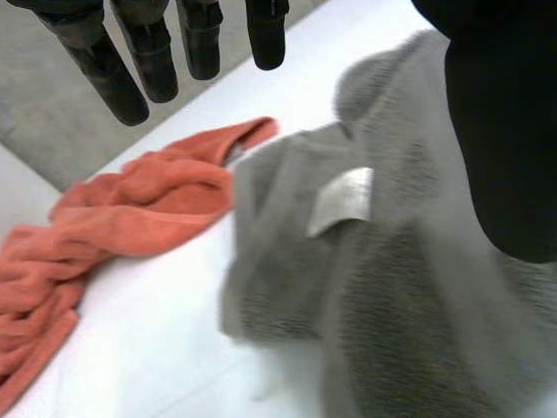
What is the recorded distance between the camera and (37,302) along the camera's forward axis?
1.190 feet

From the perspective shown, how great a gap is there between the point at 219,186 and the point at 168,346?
159 millimetres

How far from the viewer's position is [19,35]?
57.3 cm

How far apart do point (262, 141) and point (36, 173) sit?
0.463 metres

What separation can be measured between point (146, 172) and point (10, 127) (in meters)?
0.340

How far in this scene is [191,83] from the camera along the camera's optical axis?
675mm

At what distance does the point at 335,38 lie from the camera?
53.5 cm

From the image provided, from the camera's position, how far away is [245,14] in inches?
25.42

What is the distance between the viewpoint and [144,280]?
36.6 centimetres

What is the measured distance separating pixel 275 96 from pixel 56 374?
383mm

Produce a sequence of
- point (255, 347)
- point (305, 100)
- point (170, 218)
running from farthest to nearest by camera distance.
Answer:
1. point (305, 100)
2. point (170, 218)
3. point (255, 347)

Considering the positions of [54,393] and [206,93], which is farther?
[206,93]

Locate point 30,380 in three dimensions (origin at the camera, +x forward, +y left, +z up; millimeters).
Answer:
(347, 222, -154)

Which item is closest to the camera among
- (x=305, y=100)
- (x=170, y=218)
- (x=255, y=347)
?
(x=255, y=347)

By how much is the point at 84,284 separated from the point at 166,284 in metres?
0.121

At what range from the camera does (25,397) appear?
342 millimetres

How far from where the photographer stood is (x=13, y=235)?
1.607 feet

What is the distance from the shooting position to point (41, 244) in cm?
37.7

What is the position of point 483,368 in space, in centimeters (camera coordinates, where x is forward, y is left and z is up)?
(16.1, -8.5, -6.6)

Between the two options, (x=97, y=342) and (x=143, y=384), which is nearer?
(x=143, y=384)

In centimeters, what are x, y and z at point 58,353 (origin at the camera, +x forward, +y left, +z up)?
(36.0, 20.3, -13.4)

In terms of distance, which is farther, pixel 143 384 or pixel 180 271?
pixel 180 271

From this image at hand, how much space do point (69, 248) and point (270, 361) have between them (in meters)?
0.242
